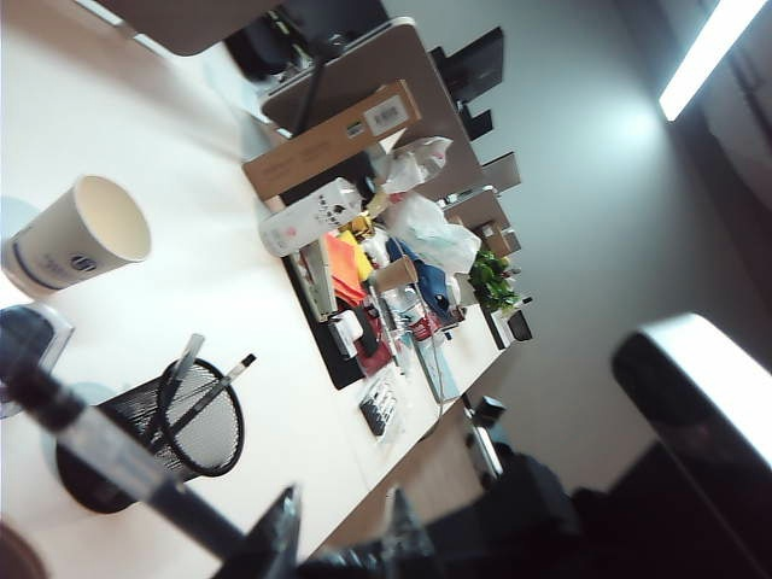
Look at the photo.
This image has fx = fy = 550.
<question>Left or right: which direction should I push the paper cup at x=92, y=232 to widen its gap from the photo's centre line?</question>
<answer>left</answer>
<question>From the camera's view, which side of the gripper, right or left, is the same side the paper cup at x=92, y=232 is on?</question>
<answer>left</answer>
